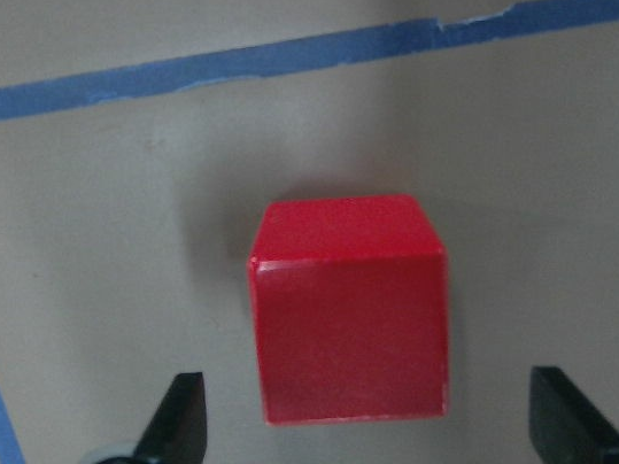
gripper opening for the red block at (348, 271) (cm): 4.8
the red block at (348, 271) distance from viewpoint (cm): 13.1
